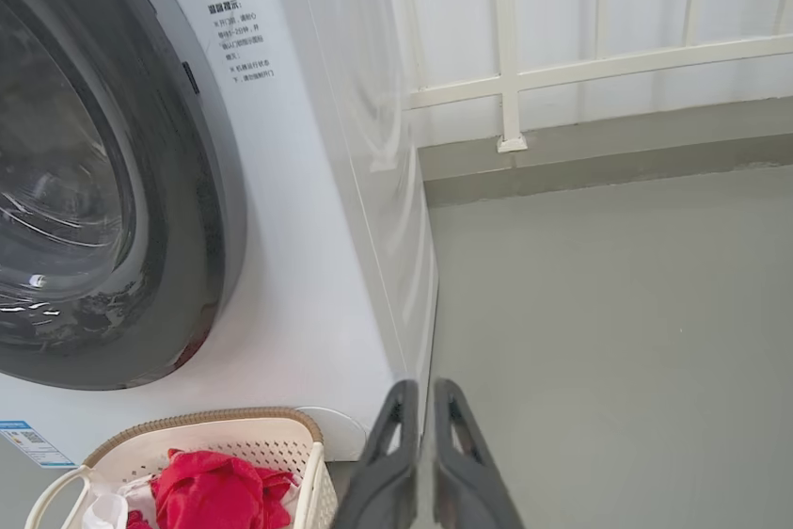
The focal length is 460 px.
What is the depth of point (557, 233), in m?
0.939
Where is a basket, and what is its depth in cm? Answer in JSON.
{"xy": [265, 435], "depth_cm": 53.2}
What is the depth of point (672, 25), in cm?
102.2
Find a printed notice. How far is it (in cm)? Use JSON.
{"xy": [236, 21], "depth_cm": 28.8}
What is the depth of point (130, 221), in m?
0.357
